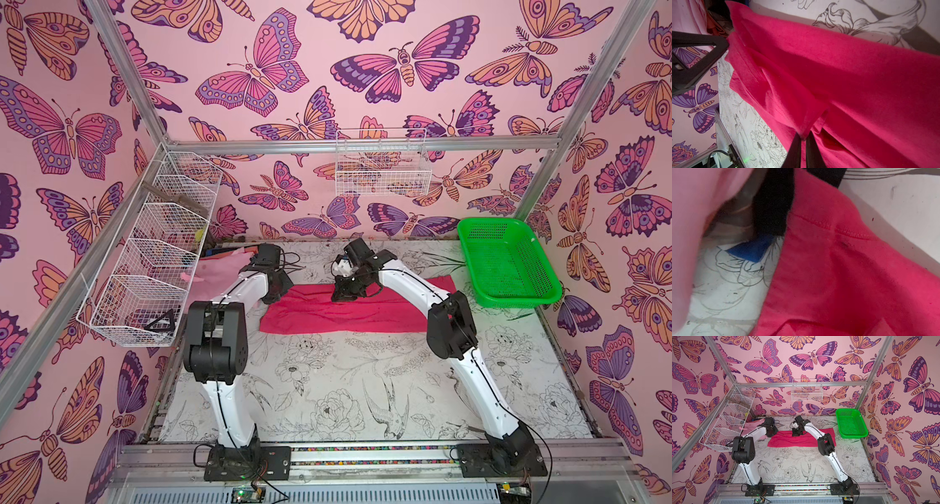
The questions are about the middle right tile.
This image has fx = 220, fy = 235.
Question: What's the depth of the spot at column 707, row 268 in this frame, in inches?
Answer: 5.8in.

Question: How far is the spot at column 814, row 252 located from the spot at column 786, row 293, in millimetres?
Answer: 27mm.

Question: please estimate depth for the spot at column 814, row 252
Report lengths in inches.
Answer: 4.8in.

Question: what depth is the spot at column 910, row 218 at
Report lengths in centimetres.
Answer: 14.3cm.

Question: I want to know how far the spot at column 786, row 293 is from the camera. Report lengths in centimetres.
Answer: 12.9cm.

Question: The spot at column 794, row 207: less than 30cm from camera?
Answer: Yes.

